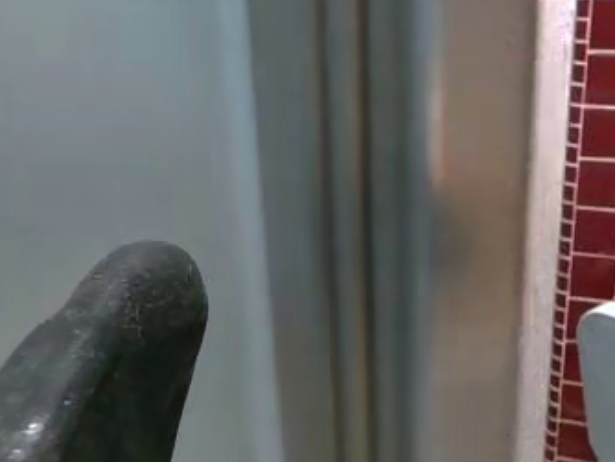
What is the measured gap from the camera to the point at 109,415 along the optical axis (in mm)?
71

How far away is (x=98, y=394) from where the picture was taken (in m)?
0.07

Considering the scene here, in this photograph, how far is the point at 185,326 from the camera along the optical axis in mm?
83

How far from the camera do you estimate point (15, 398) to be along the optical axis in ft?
0.21

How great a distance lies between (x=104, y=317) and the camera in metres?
0.07

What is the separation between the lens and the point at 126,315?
7.5 cm

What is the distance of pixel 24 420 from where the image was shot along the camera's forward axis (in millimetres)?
61

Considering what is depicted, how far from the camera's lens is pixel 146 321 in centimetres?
7.7

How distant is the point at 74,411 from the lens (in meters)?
0.06
